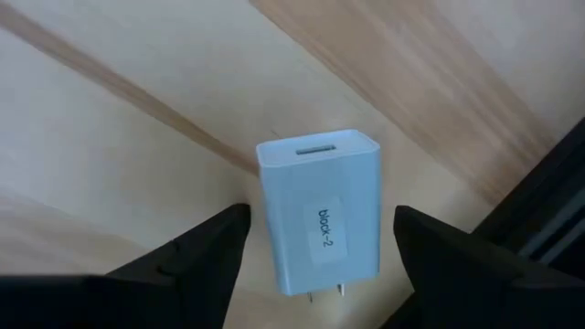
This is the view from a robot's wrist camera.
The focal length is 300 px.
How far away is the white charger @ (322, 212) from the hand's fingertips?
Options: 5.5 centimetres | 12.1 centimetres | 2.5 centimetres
2.5 centimetres
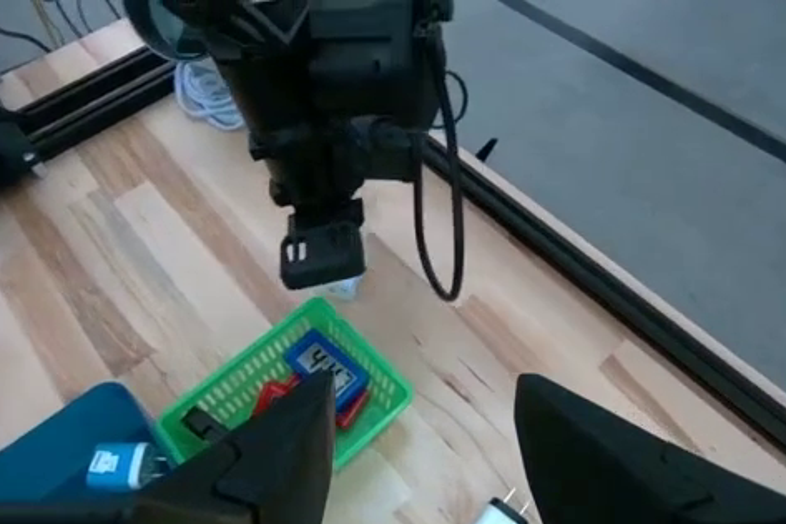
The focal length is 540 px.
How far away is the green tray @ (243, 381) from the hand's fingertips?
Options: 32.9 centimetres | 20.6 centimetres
32.9 centimetres
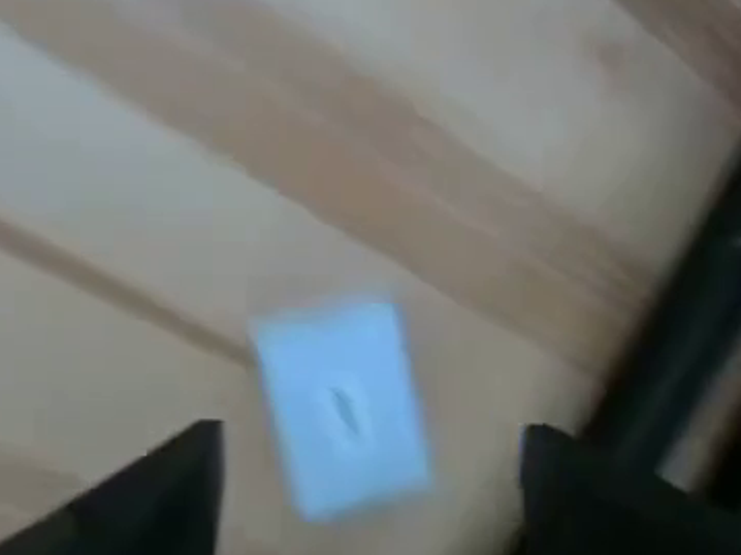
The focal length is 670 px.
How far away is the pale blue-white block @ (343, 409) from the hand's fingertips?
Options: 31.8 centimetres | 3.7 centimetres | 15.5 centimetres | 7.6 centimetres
7.6 centimetres
